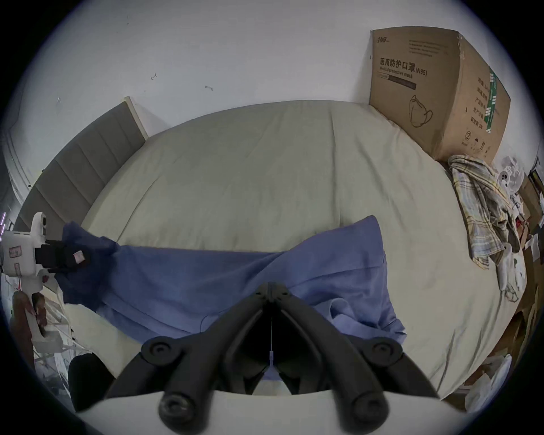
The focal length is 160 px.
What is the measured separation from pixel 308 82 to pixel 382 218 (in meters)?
0.841

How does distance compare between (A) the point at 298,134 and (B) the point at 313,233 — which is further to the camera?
(A) the point at 298,134

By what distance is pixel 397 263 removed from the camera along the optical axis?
18.6cm

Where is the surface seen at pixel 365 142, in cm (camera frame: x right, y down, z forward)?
(27.1, -21.9, 38.5)

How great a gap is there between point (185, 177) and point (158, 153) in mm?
377

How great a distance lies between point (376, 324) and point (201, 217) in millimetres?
321

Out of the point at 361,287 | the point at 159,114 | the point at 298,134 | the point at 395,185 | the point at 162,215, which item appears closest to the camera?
the point at 361,287

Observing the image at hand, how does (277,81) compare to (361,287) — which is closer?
(361,287)

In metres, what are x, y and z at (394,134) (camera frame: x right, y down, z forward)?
(0.449, -0.307, 0.424)

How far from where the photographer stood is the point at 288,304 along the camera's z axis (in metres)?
0.073

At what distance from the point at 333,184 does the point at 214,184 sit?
0.826ft

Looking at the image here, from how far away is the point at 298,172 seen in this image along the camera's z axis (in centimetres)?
32.7

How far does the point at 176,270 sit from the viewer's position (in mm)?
218

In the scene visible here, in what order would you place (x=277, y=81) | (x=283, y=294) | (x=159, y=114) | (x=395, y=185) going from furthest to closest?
(x=159, y=114)
(x=277, y=81)
(x=395, y=185)
(x=283, y=294)

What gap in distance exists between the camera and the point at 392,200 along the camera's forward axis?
0.253 m

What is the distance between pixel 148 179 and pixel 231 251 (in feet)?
1.445

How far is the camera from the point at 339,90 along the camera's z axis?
663mm

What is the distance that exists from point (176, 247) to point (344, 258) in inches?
10.49

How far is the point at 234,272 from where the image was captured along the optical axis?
205 mm

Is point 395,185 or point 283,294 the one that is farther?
point 395,185

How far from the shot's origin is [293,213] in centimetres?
26.4

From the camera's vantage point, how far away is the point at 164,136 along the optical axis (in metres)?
0.726

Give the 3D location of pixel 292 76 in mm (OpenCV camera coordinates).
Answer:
(109, -751, 630)
